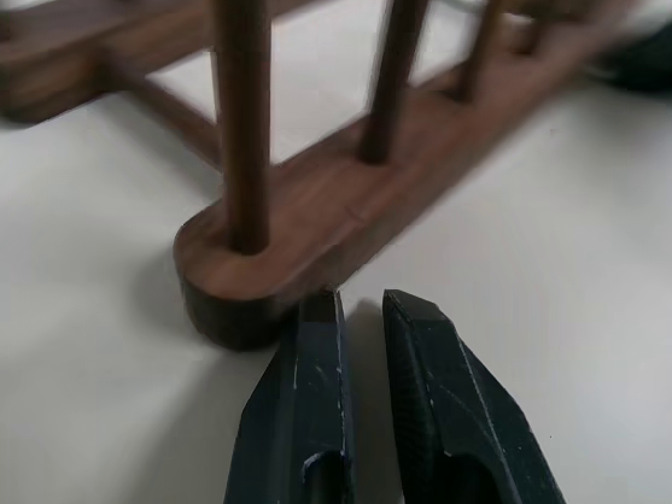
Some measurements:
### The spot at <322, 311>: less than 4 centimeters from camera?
nope

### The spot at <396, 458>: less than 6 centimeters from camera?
nope

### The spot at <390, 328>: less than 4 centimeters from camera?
nope

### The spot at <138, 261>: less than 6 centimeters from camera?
nope

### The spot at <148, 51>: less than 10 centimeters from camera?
nope

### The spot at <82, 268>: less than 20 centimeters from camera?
yep

